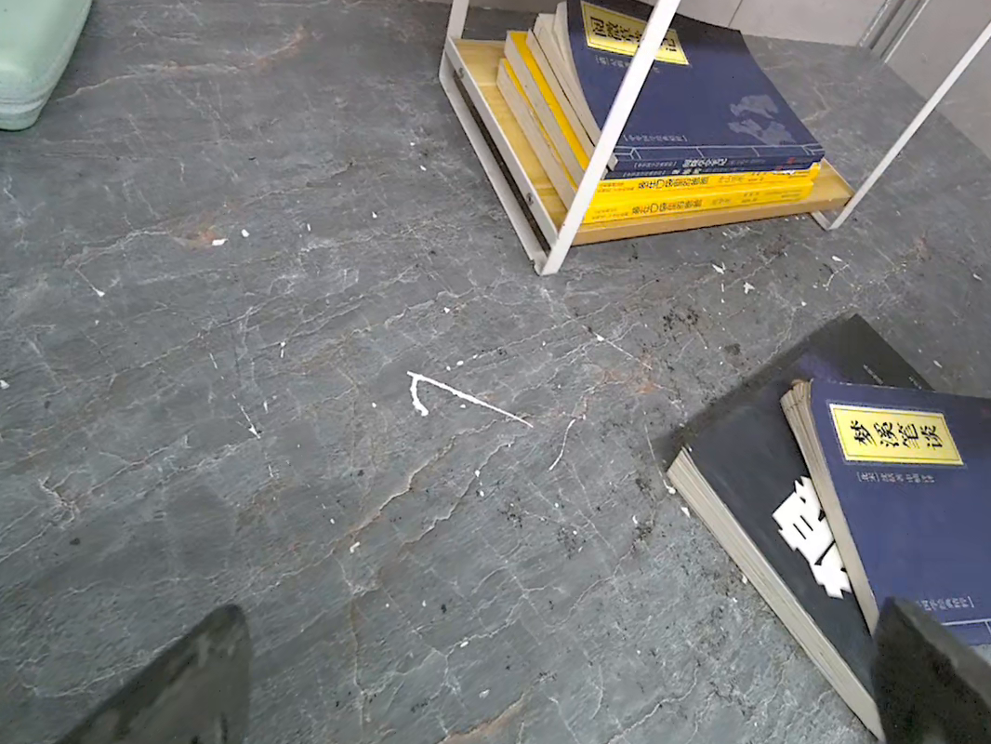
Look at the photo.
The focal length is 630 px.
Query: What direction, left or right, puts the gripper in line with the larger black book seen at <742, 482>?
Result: right
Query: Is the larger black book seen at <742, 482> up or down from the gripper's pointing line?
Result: down
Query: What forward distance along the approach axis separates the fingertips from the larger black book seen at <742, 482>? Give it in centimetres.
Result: 18.7 centimetres
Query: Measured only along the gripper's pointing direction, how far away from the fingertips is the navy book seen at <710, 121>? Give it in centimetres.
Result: 36.1 centimetres
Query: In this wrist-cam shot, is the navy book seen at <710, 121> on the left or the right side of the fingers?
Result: right
